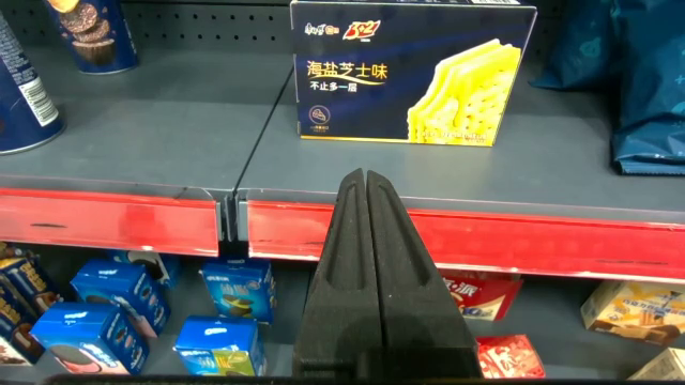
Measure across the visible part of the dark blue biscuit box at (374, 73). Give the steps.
Real size ≈ 16.4 cm
Edges: (295, 73), (517, 73)
Size in the image = 517 - 295 = 222 px
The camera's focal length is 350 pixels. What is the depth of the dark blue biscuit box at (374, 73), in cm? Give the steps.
Distance from the camera = focal length * real size / size in the image = 350 * 16.4 / 222 = 25.9 cm
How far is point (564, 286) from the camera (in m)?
0.657
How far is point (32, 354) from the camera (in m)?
0.544
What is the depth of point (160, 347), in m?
0.561
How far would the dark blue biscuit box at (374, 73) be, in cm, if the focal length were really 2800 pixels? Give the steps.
Distance from the camera = focal length * real size / size in the image = 2800 * 16.4 / 222 = 206.8 cm
